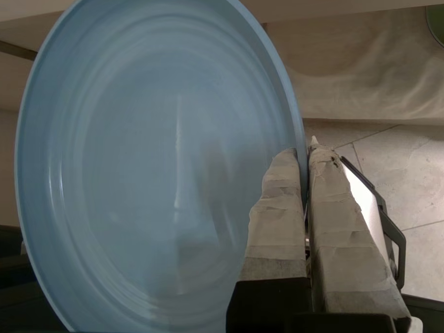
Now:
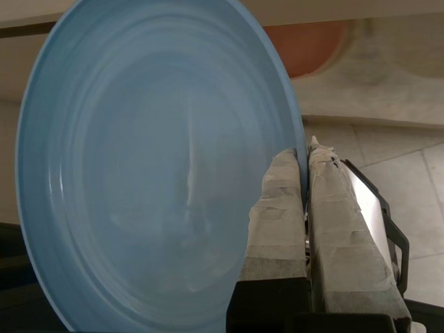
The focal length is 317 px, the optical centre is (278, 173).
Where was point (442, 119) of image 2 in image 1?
[339, 112]
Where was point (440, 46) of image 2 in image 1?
[321, 49]
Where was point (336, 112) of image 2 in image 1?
hidden
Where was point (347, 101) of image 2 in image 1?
hidden
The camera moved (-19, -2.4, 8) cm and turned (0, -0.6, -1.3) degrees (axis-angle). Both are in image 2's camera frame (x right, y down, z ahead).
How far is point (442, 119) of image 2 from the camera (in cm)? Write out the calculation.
In image 1: (339, 112)
Lens distortion: small
Corrected for the turn = (339, 112) rotated by (0, 0.6, 1.3) degrees = (344, 113)
Parallax in x = 344 - 442 = -98 px
Pixels from centre = 344 - 278 = 66 px
Depth = (focal length · move right - pixels from centre · move ahead) / parallax = (317 · (-19) - 66 · 8) / (-98) = (-6023 - 528) / (-98) = -6551 / (-98) = 66.8 cm
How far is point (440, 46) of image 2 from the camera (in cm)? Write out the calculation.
In image 1: (321, 49)
Lens distortion: small
Corrected for the turn = (321, 49) rotated by (0, 0.6, 1.3) degrees = (327, 50)
Parallax in x = 327 - 440 = -113 px
Pixels from centre = 327 - 278 = 49 px
Depth = (focal length · move right - pixels from centre · move ahead) / parallax = (317 · (-19) - 49 · 8) / (-113) = (-6023 - 392) / (-113) = -6415 / (-113) = 56.8 cm
